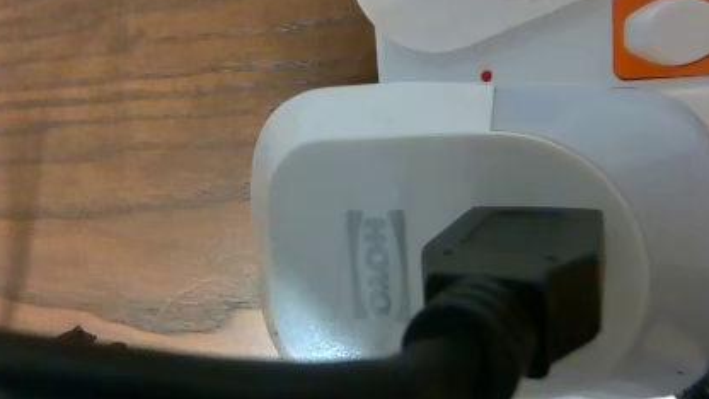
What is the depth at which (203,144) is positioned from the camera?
0.501 feet

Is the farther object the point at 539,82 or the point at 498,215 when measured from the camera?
the point at 539,82

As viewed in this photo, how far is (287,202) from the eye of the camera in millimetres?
81

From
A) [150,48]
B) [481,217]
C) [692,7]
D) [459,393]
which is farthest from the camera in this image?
[150,48]

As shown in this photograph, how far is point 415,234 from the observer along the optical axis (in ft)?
0.245

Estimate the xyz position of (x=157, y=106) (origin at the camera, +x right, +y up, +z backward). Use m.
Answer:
(-0.056, 0.026, -0.155)

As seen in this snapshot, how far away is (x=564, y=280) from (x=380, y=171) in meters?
0.034

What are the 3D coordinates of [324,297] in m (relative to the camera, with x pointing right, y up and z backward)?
(-0.004, -0.014, -0.082)

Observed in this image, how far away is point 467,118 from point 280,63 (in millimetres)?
80

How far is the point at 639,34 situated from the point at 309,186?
6.1cm

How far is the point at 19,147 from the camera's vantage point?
0.574 ft

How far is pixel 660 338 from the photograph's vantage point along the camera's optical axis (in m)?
0.070

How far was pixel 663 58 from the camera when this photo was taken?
0.091m

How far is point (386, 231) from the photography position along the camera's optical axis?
76 millimetres

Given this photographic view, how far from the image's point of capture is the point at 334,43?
0.134 meters

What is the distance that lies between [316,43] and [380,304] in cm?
7.9

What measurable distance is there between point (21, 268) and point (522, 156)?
17.9 centimetres

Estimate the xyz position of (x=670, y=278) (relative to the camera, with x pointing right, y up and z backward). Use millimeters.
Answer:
(38, -9, -67)

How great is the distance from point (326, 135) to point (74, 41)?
120mm

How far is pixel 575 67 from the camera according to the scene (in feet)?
0.308

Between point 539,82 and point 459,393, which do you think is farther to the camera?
point 539,82

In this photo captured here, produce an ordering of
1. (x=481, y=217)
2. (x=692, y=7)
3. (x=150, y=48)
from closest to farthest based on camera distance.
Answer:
(x=481, y=217), (x=692, y=7), (x=150, y=48)

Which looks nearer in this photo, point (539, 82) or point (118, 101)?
point (539, 82)
